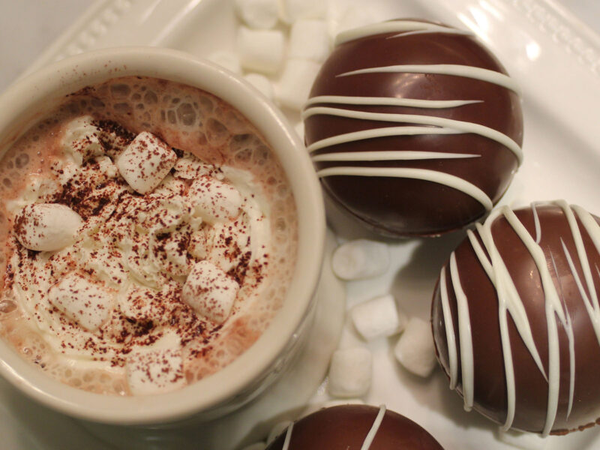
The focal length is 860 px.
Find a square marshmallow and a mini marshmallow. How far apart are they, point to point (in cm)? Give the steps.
Square marshmallow: at (210, 292), depth ~ 20.0 cm
Mini marshmallow: at (46, 226), depth ~ 20.3 cm
Gap across the image ~ 4.2 cm
Depth gap = 20.3 - 20.0 = 0.3 cm
Straight-line distance = sqrt(gap across the image**2 + depth gap**2) = sqrt(4.2**2 + 0.3**2) = 4.2 cm
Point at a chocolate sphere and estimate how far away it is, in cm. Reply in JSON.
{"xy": [414, 127], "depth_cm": 22.3}
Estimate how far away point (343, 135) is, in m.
0.23
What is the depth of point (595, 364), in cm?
21.3
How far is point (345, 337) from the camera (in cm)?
26.0
